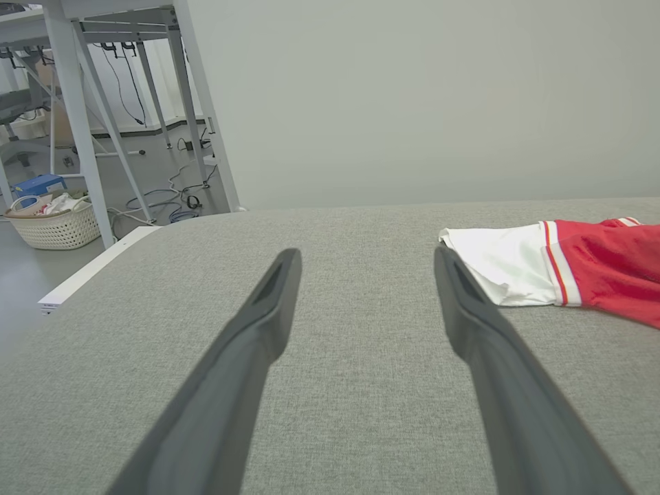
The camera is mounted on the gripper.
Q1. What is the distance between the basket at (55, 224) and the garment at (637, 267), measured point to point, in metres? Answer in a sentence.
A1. The actual distance between the basket at (55, 224) and the garment at (637, 267) is close to 1.524 metres.

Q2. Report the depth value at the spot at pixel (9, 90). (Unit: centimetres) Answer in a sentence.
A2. The spot at pixel (9, 90) is at a depth of 195.4 centimetres.

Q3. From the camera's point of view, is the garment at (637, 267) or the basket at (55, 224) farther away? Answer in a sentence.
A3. Depth comparison of the basket at (55, 224) and the garment at (637, 267): the farther is the basket.

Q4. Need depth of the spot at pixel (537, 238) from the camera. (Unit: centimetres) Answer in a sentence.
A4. The range from the camera to the spot at pixel (537, 238) is 32.7 centimetres.

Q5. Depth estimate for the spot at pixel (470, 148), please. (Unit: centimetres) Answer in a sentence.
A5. Seen from the camera, the spot at pixel (470, 148) lies at a depth of 63.4 centimetres.

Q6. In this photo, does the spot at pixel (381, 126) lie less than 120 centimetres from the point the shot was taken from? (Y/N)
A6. Y

